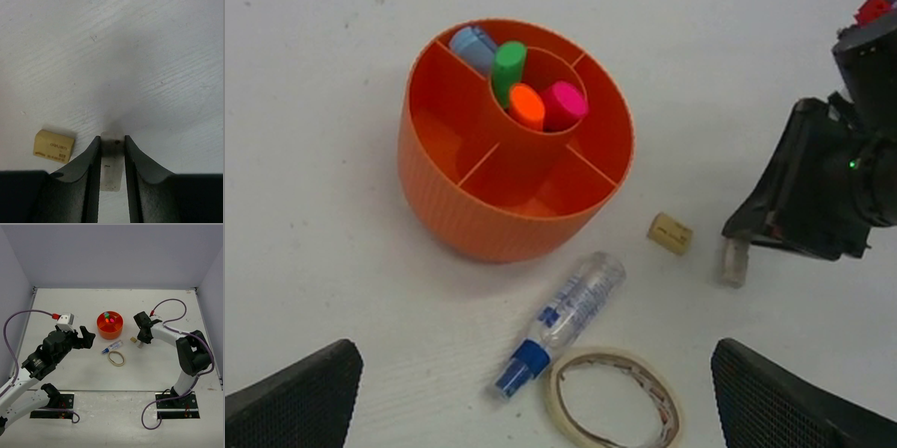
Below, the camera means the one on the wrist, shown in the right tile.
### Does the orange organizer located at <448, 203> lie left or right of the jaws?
Left.

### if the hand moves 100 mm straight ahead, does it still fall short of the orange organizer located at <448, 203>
Yes.

